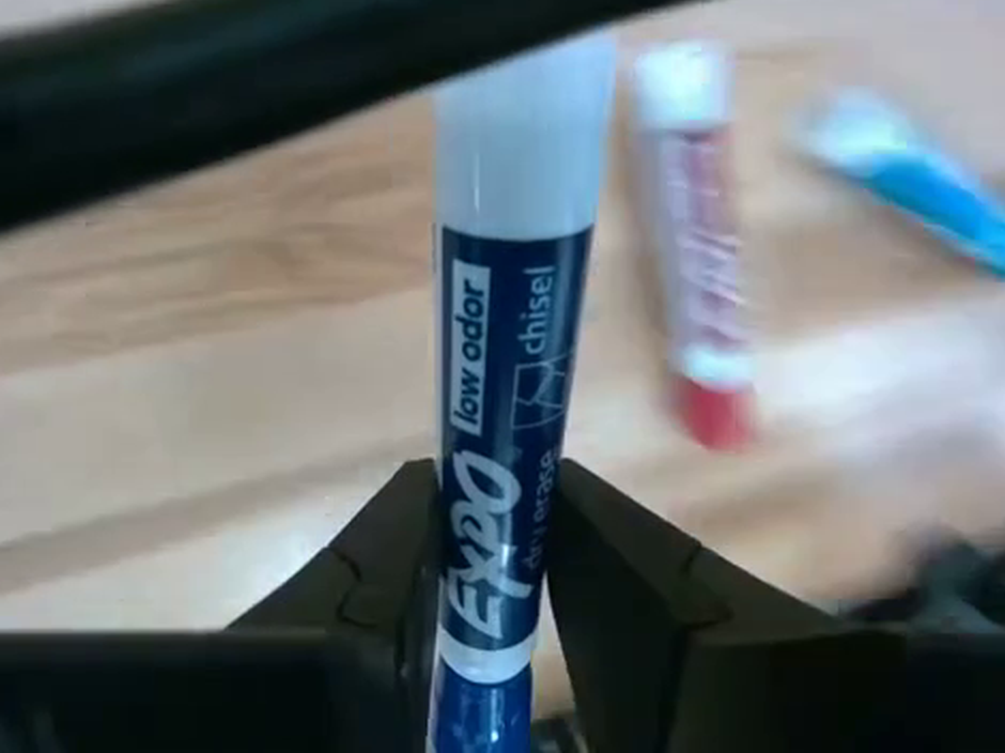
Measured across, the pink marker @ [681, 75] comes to 2.1 cm.
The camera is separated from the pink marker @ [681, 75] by 15.8 cm.
